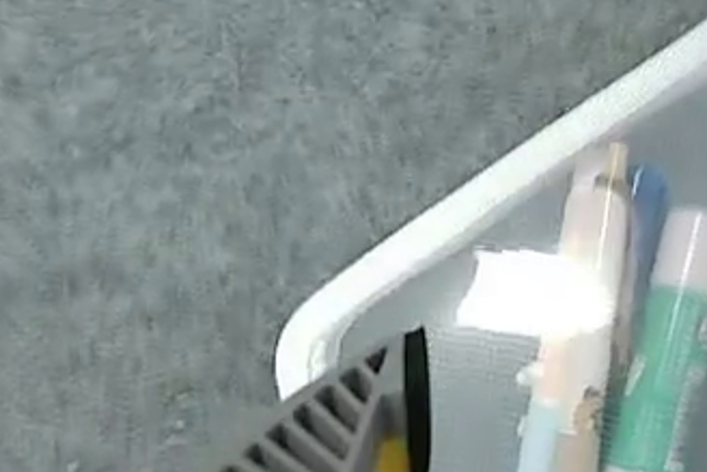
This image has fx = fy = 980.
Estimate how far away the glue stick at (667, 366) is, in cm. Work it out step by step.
Actual size ~ 2.0 cm
Edges: (635, 359), (704, 375)
Apparent size = sqrt((704 - 635)**2 + (375 - 359)**2) = 71 px
Distance from the camera = focal length * actual size / apparent size = 980 * 2.0 / 71 = 27.6 cm
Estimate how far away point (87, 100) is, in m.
0.269
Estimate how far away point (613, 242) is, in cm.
27.4
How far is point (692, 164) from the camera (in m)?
0.292
